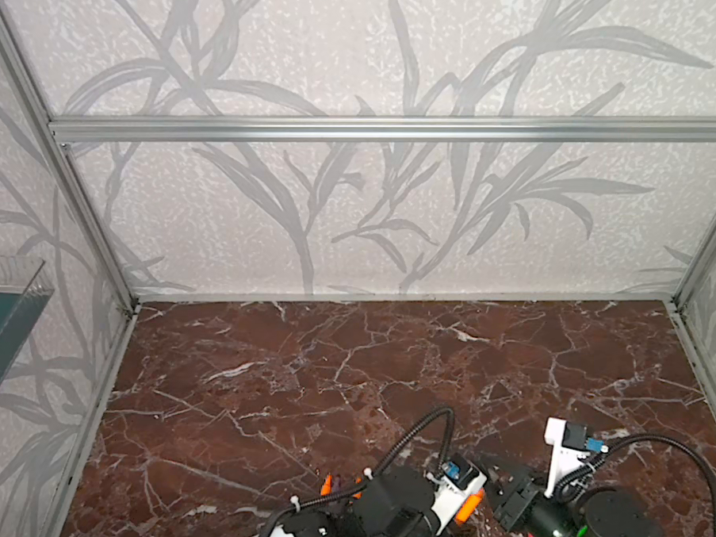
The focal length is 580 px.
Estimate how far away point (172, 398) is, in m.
1.078
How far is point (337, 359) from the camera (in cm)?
114.2
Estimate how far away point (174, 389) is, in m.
1.094
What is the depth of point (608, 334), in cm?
118.5
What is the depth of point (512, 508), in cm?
66.1
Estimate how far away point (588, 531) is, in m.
0.577
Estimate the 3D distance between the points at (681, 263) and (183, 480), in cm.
106.8
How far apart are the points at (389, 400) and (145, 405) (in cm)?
44.8
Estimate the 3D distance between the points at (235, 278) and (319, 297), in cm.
18.1
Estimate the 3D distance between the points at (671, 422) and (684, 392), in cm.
8.5
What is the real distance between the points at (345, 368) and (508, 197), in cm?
44.9
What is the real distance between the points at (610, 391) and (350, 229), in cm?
58.7
